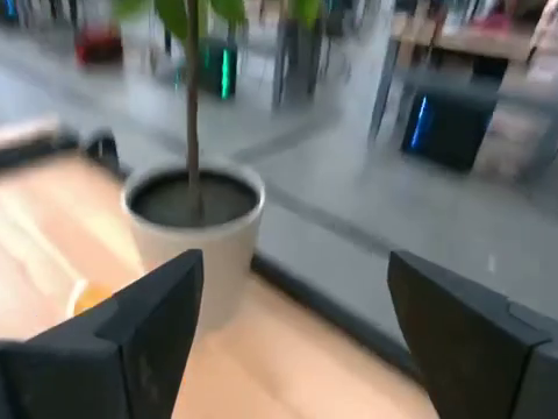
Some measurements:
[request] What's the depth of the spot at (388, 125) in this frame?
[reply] approximately 346 centimetres
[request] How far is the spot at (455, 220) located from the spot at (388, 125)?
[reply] approximately 142 centimetres
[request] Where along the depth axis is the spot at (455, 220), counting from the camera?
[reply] approximately 231 centimetres
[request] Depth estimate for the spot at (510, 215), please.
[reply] approximately 242 centimetres
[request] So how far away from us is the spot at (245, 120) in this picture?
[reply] approximately 329 centimetres
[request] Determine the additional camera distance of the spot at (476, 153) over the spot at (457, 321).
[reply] approximately 266 centimetres
